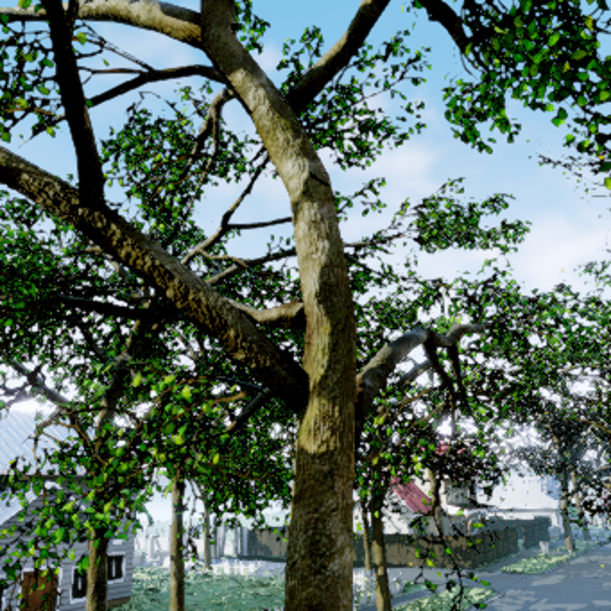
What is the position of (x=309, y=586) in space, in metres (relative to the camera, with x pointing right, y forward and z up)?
(0.02, 3.35, -1.69)

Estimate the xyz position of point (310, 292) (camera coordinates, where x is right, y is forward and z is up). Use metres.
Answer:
(0.04, 4.23, 0.08)

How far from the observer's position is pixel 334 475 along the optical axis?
3.62 m

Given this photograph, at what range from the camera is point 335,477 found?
11.9 feet

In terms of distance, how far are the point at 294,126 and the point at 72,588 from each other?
23779 mm

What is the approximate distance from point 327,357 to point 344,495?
0.93 m

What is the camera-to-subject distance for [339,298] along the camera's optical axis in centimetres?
419

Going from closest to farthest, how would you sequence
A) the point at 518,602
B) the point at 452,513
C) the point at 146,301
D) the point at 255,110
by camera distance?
1. the point at 255,110
2. the point at 146,301
3. the point at 518,602
4. the point at 452,513

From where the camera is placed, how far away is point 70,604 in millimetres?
22193

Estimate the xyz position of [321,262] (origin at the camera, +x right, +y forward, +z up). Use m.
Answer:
(0.12, 4.28, 0.31)

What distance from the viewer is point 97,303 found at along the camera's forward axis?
4694mm

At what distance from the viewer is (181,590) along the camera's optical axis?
20.7 meters

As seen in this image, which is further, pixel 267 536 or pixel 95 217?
pixel 267 536

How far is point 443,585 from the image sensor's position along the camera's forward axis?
111ft

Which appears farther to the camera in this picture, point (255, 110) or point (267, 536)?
point (267, 536)

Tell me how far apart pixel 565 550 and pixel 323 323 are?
182ft

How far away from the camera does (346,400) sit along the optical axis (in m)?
3.92

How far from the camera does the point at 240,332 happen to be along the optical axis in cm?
400

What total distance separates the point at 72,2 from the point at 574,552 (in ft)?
185

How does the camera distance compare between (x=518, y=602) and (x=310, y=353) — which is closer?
(x=310, y=353)

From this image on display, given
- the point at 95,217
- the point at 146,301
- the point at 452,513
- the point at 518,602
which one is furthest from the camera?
the point at 452,513

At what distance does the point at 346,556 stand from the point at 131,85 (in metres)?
5.29

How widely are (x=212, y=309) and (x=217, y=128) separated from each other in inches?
213
